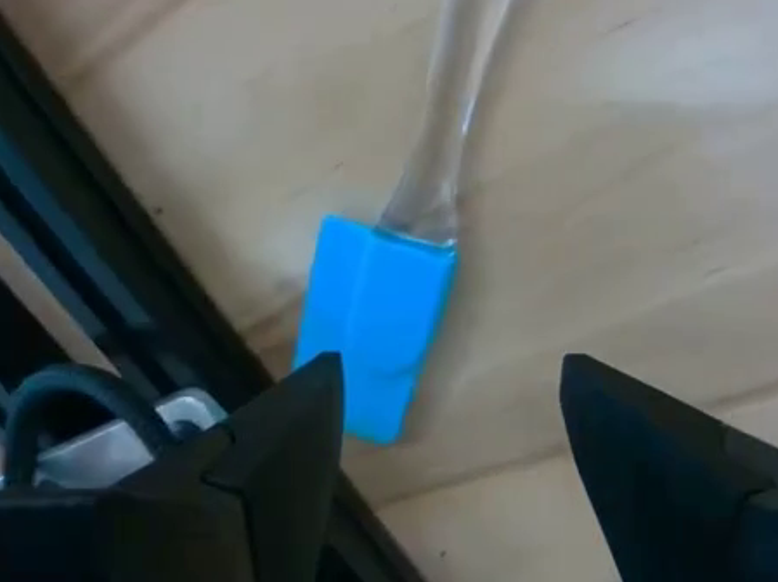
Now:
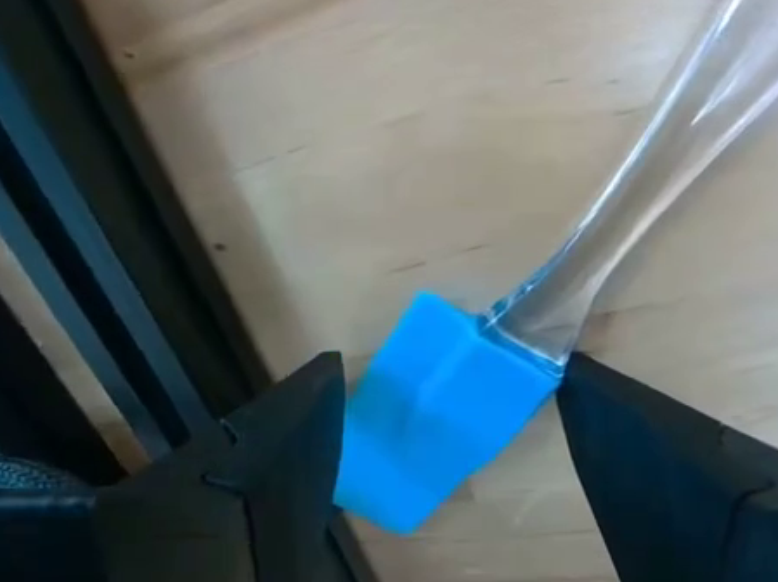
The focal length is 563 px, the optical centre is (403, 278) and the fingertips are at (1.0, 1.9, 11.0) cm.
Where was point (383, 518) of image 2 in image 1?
[356, 427]
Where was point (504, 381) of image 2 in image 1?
[410, 271]
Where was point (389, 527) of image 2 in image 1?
[362, 435]
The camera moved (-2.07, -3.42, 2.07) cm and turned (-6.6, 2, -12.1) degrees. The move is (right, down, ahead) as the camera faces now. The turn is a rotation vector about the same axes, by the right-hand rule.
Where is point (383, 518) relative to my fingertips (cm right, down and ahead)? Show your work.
Same point in image 1: (356, 427)
Lens distortion: small
With the camera's turn undone = (356, 427) rotated by (6.6, -2, 12.1) degrees = (315, 345)
Parallax in y = 345 − 518 = -173 px
Pixels from centre = 345 − 278 = 67 px
Depth = (focal length × move down − pixels from centre × move ahead) ÷ parallax = (563 × (-3.42) − 67 × 2.07) ÷ (-173) = (-1925.46 − 138.69) ÷ (-173) = -2064.15 ÷ (-173) = 11.9 cm
Right of the camera = (x − centre x) × depth ÷ focal length = (383 − 403) × 11.9 ÷ 563 = -0.4 cm
Down from the camera = (y − centre y) × depth ÷ focal length = (518 − 278) × 11.9 ÷ 563 = 5.1 cm
Offset = (right, down, depth) − fingertips = (-0.4, 5.1, 11.9) − (1.0, 1.9, 11.0) = (-1.4, 3.2, 0.9) cm
Between the fingers? no
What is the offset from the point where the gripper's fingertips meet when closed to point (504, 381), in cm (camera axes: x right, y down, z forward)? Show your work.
Same point in image 1: (410, 271)
Lens distortion: small
With the camera's turn undone = (410, 271) rotated by (6.6, -2, 12.1) degrees = (399, 206)
Parallax in y = 206 − 381 = -175 px
Pixels from centre = 206 − 278 = -72 px
Depth = (focal length × move down − pixels from centre × move ahead) ÷ parallax = (563 × (-3.42) − (-72) × 2.07) ÷ (-175) = (-1925.46 − (-149.04)) ÷ (-175) = -1776.42 ÷ (-175) = 10.2 cm
Right of the camera = (x − centre x) × depth ÷ focal length = (504 − 403) × 10.2 ÷ 563 = 1.8 cm
Down from the camera = (y − centre y) × depth ÷ focal length = (381 − 278) × 10.2 ÷ 563 = 1.9 cm
Offset = (right, down, depth) − fingertips = (1.8, 1.9, 10.2) − (1.0, 1.9, 11.0) = (0.8, 0.0, -0.8) cm
Between the fingers? yes
